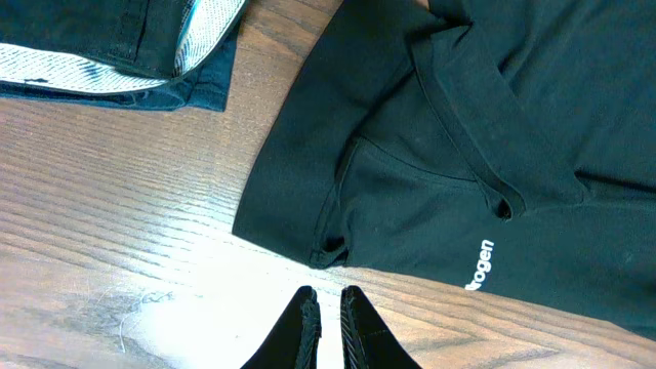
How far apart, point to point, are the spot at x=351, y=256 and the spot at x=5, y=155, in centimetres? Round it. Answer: Approximately 24cm
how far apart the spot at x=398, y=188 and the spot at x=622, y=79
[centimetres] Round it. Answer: Approximately 23cm
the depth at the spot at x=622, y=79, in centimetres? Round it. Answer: Approximately 28cm
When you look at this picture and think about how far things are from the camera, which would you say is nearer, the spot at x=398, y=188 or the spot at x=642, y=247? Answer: The spot at x=398, y=188
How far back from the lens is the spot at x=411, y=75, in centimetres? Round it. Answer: Approximately 25cm
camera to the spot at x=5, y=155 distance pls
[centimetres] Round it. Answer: Approximately 22cm
